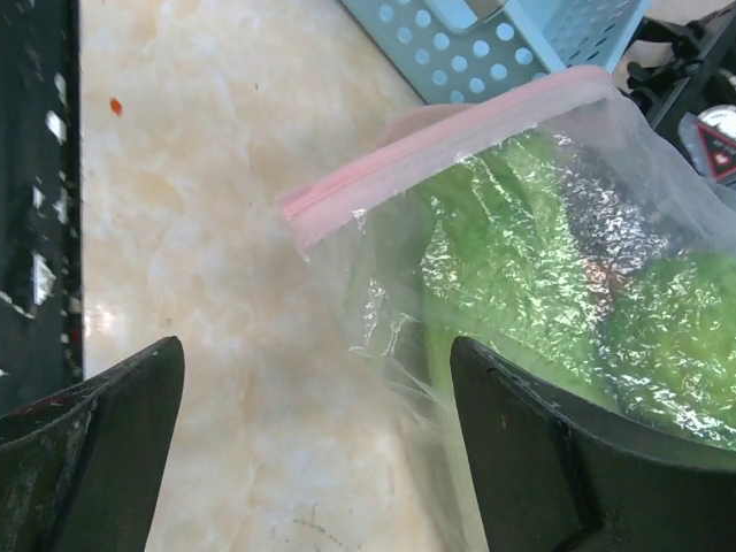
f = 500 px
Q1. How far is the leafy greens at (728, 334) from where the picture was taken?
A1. Roughly 187 millimetres from the viewpoint.

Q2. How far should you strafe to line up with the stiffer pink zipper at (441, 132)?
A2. From here, 43 millimetres right.

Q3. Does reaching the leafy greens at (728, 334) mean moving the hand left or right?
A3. Right, as far as I can tell.

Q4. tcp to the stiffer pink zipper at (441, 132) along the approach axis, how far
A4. Around 70 millimetres to go.

